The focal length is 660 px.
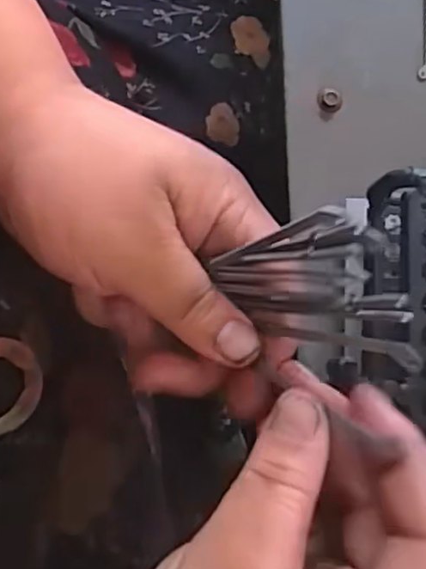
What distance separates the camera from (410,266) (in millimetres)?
260

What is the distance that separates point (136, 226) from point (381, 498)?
0.336ft

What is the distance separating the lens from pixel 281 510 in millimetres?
190

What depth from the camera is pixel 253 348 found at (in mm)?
223

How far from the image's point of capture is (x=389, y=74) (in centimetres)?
34.9

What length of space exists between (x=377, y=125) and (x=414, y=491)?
215 mm

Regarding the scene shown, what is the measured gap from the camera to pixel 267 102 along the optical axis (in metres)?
0.43

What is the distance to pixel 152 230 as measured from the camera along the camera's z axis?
0.21 metres

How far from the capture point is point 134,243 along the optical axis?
20.6 centimetres

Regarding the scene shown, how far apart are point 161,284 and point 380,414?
74 mm

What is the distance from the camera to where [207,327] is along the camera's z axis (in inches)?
8.70

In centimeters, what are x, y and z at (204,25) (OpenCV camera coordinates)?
(-0.5, -17.0, 41.0)

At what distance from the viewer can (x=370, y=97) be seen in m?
0.35

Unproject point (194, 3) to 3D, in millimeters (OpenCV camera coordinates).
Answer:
(-12, -190, 420)

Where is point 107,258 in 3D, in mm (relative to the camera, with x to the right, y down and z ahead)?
(-33, -9, 208)

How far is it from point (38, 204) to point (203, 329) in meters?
0.07

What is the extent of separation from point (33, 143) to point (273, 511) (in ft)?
0.42
